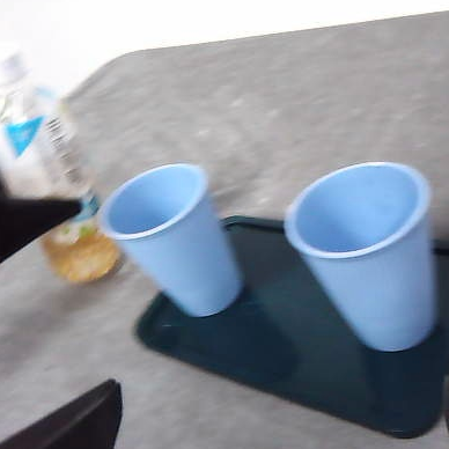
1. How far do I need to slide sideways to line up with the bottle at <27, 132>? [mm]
Roughly 195 mm to the left for the bottle at <27, 132>.
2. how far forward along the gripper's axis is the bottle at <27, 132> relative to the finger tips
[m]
Roughly 0.308 m.
